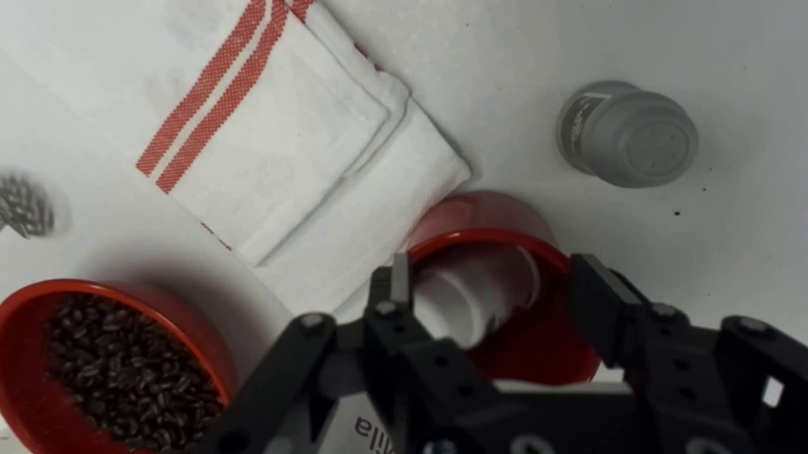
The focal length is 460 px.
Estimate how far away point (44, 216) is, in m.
0.30
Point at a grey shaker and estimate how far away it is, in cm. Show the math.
Location: (638, 135)
Endpoints: (612, 184), (643, 89)
Apparent size = sqrt((643 - 612)**2 + (184 - 89)**2) = 100 px
True size ~ 3.6 cm
Depth = focal length * true size / apparent size = 460 * 3.6 / 100 = 16.6 cm
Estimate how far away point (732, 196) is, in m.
0.23
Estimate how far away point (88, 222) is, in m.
0.30
